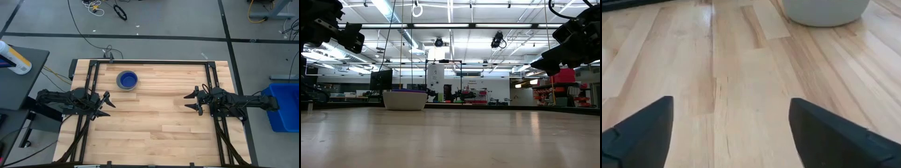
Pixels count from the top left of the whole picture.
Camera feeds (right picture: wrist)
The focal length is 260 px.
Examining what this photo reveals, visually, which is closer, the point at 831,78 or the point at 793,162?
the point at 793,162

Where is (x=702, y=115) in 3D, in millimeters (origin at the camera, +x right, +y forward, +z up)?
(-60, 309, -38)

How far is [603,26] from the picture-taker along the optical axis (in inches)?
22.32

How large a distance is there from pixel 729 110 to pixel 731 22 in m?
0.256

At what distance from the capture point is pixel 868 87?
333 mm

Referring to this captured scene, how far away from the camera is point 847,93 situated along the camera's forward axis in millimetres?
328

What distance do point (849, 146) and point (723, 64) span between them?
1.081 ft

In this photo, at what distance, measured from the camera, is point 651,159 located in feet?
0.251

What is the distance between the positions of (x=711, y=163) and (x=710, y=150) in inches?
0.65

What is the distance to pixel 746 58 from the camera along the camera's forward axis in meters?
0.403

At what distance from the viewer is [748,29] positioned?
48.5cm

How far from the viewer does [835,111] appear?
305 mm

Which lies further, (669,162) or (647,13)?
(647,13)

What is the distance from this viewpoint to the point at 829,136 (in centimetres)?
8.4

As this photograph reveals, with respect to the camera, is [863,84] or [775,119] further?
[863,84]

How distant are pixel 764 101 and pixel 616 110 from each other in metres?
0.194

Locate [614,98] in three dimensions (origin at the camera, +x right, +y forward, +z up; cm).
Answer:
(-19.5, 34.4, -2.2)

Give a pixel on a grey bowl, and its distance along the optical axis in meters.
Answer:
[827, 5], 0.428 meters
